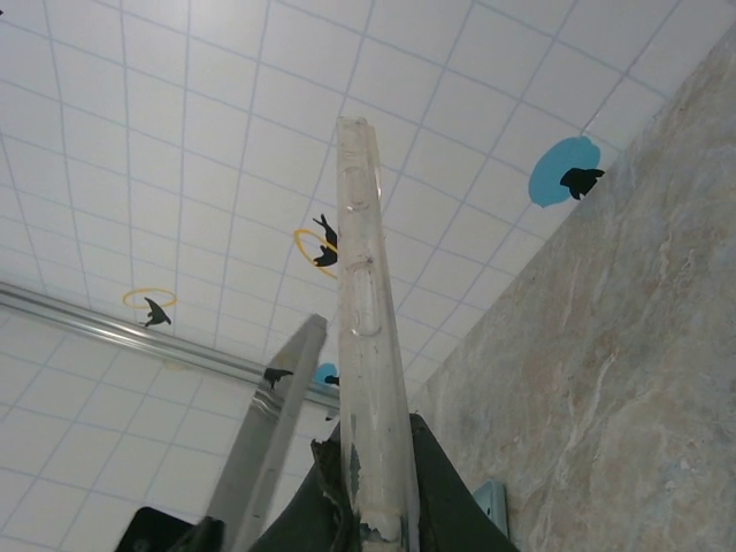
Please report the distance between the lens and the phone case at (x=366, y=322). In centimetres, please. Answer in JSON.

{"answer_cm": 8.7}

Range to pixel (x=404, y=108), in centimetres? Answer in JSON.

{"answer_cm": 46.6}

Camera-wise, pixel (x=124, y=274) or pixel (x=684, y=33), which is closer? Answer in JSON.

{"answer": "pixel (x=684, y=33)"}

pixel (x=251, y=292) further from lens than pixel (x=347, y=83)
Answer in JSON.

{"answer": true}

For the log: distance between the phone case at (x=366, y=322) and pixel (x=591, y=109), in centimetres? Answer in JSON.

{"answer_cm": 44.5}

